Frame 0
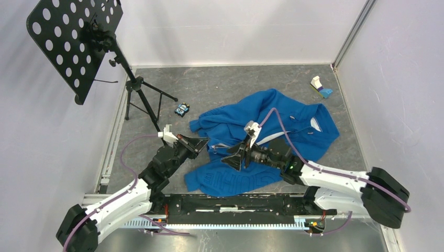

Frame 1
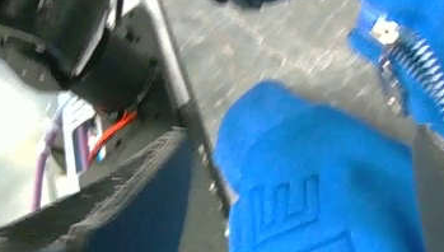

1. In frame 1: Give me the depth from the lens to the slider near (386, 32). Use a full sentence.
The depth of the slider near (386, 32) is 19.7 cm.
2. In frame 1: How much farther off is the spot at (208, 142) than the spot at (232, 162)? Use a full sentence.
Seen from the camera, the spot at (208, 142) lies further off than the spot at (232, 162) by about 5.8 cm.
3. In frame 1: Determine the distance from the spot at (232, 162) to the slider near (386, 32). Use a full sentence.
The straight-line distance between the spot at (232, 162) and the slider near (386, 32) is 18.7 cm.
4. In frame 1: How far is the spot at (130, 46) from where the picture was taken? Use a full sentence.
The spot at (130, 46) appears at a camera distance of 46.4 cm.
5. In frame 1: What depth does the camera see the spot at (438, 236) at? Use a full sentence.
The spot at (438, 236) appears at a camera distance of 11.9 cm.
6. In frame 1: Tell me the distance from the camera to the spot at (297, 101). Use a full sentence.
The spot at (297, 101) appears at a camera distance of 34.9 cm.
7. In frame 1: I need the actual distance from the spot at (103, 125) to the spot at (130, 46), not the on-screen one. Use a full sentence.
The spot at (103, 125) and the spot at (130, 46) are 7.1 cm apart.
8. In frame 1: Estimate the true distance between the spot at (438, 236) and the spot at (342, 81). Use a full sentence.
In the real scene, the spot at (438, 236) and the spot at (342, 81) are separated by 26.6 cm, point to point.
